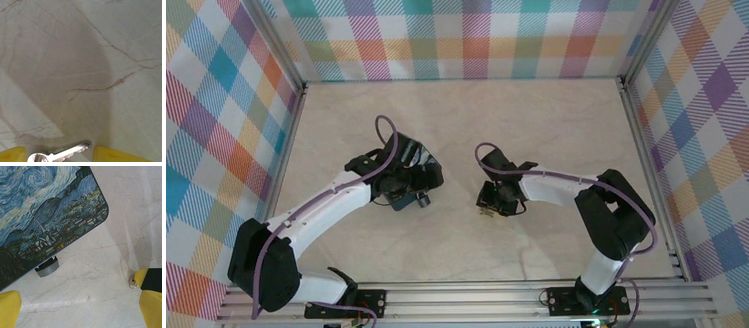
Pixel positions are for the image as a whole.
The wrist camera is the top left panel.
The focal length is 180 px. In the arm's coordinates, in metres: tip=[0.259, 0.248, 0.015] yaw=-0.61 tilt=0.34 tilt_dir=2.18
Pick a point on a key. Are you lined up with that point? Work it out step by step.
Key: pixel (65, 153)
Where the gripper would land: (61, 150)
Gap right in the picture: about 0.002 m
Gap up in the picture: about -0.001 m
Picture right, in the arm's axes = (cos(yaw), sin(yaw)) = (cos(-0.61), sin(-0.61)) = (0.820, -0.573)
Picture up, in the arm's axes = (-sin(yaw), cos(yaw)) = (0.573, 0.820)
Move = gap right * picture right + gap up * picture up = 0.002 * (0.820, -0.573) + (-0.001) * (0.573, 0.820) = (0.001, -0.002) m
Target = tip + move = (0.259, 0.248) + (0.001, -0.002) = (0.260, 0.246) m
Length of the move = sqrt(0.001^2 + (-0.002)^2) = 0.002 m
Lined up (within 0.02 m)? 0.002 < 0.02, so yes
